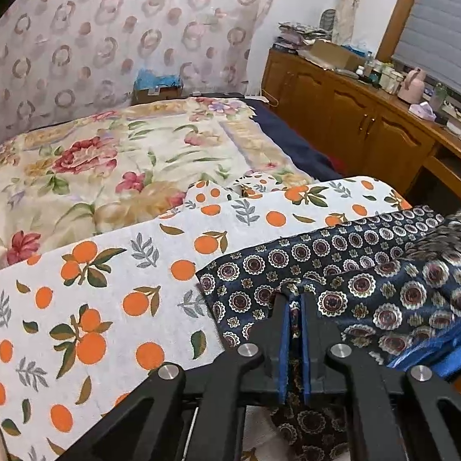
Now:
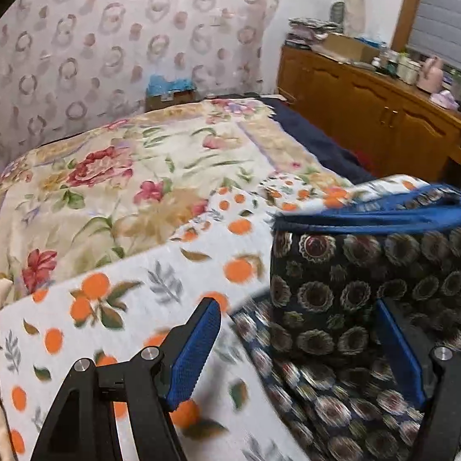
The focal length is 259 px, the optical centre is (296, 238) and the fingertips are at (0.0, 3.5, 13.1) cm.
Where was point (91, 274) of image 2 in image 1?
[81, 242]
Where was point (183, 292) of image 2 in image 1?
[159, 259]
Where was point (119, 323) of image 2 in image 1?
[103, 282]
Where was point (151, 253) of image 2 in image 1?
[134, 226]
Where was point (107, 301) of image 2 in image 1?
[94, 264]
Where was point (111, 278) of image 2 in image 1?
[98, 245]
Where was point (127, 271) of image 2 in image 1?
[113, 240]
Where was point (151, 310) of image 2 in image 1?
[131, 272]
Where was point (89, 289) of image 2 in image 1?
[79, 254]
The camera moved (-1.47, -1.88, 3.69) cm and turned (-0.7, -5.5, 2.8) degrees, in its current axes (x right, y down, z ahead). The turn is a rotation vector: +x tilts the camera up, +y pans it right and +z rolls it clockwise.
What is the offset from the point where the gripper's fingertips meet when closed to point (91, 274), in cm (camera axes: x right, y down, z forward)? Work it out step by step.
Match in image 1: (81, 242)
Lens distortion: too large to triangulate
Estimated depth ≈ 16.0 cm
Right of the camera ≈ -16.7 cm
Down from the camera ≈ 2.9 cm
From the fingertips = (right, down, depth) − fingertips = (-16.7, 2.9, 16.0) − (0.0, 3.5, 13.1) = (-16.7, -0.6, 2.9) cm
Would the fingertips close on that exact spot? no
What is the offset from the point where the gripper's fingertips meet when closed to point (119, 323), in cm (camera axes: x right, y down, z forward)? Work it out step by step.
Match in image 1: (103, 282)
Lens distortion: too large to triangulate
Estimated depth ≈ 14.4 cm
Right of the camera ≈ -12.5 cm
Down from the camera ≈ 6.1 cm
From the fingertips = (right, down, depth) − fingertips = (-12.5, 6.1, 14.4) − (0.0, 3.5, 13.1) = (-12.5, 2.6, 1.3) cm
Would the fingertips close on that exact spot? no
